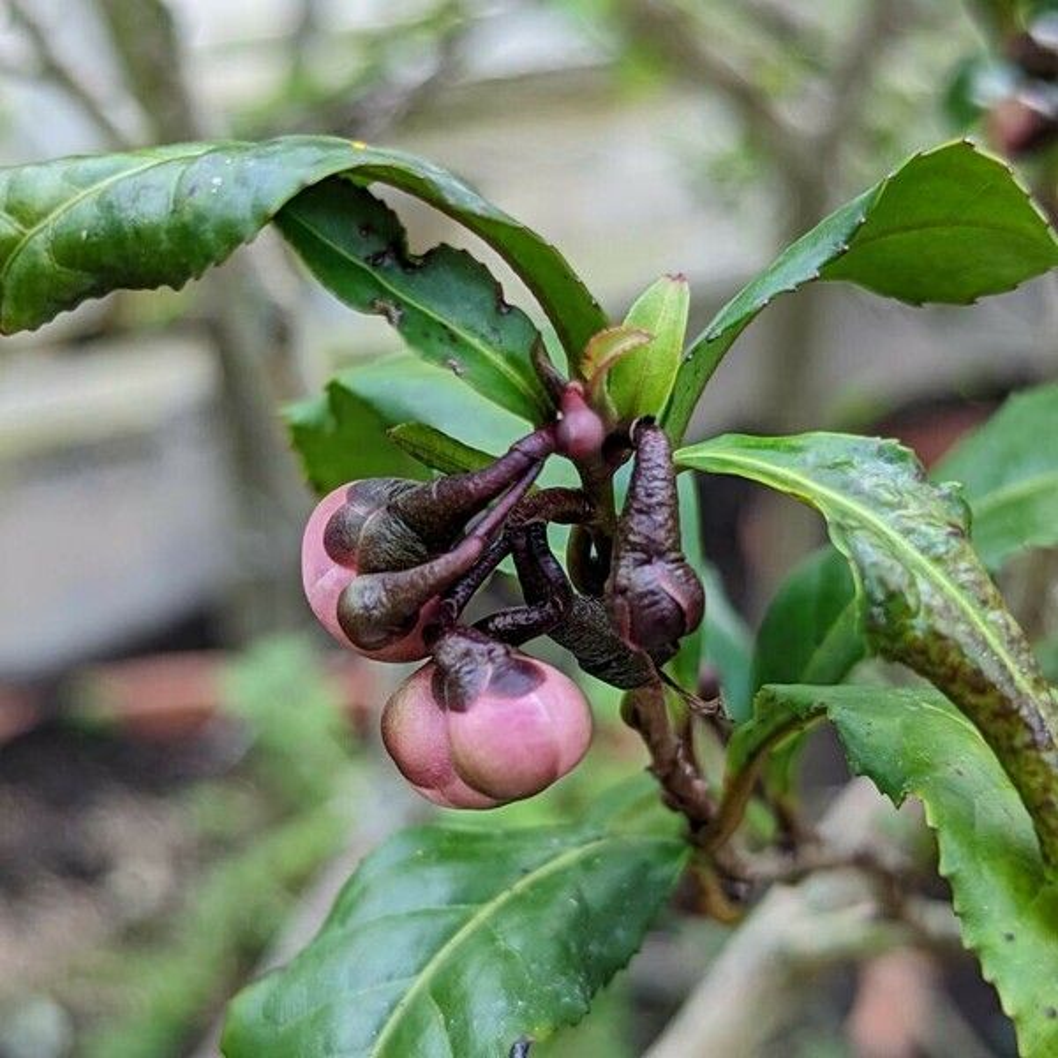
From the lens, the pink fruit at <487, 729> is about 147 mm away.
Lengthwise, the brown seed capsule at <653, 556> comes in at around 16 mm.
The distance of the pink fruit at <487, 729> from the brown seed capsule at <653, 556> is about 16 mm.
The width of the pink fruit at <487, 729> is 14 mm.
